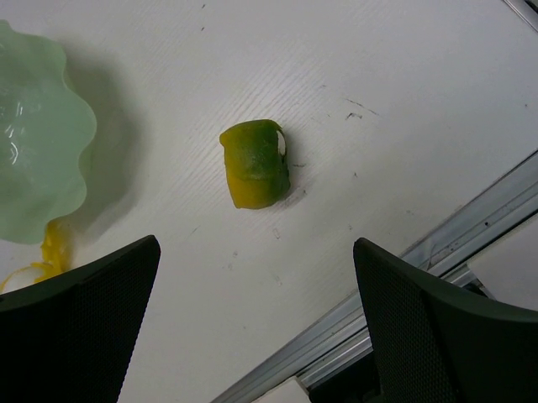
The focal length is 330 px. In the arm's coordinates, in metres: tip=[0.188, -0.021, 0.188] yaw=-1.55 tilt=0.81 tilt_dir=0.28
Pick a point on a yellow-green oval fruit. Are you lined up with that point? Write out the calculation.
Yellow-green oval fruit: at (255, 144)
Where the gripper would land if lowered vertically: (311, 204)
Error right in the image ≈ -0.038 m
Error up in the image ≈ 0.054 m
Image right, in the arm's axes = (cos(yaw), sin(yaw)) = (cos(-1.55), sin(-1.55)) = (0.021, -1.000)
Image up, in the arm's axes = (-sin(yaw), cos(yaw)) = (1.000, 0.021)
Move = error right × image right + error up × image up = -0.038 × (0.021, -1.000) + 0.054 × (1.000, 0.021) = (0.053, 0.039) m
Target = tip + move = (0.188, -0.021) + (0.053, 0.039) = (0.241, 0.018) m
Distance to move = √(0.053² + 0.039²) = 0.066 m
Lined up (within 0.02 m)? 0.066 ≥ 0.02, so no
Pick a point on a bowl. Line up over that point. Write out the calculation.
Bowl: at (47, 123)
Where the gripper would land if lowered vertically: (311, 204)
Error right in the image ≈ -0.316 m
Error up in the image ≈ 0.088 m
Image right, in the arm's axes = (cos(yaw), sin(yaw)) = (cos(-1.55), sin(-1.55)) = (0.021, -1.000)
Image up, in the arm's axes = (-sin(yaw), cos(yaw)) = (1.000, 0.021)
Move = error right × image right + error up × image up = -0.316 × (0.021, -1.000) + 0.088 × (1.000, 0.021) = (0.081, 0.318) m
Target = tip + move = (0.188, -0.021) + (0.081, 0.318) = (0.269, 0.297) m
Distance to move = √(0.081² + 0.318²) = 0.328 m
Already lined up (within 0.02 m)? 0.328 ≥ 0.02, so no
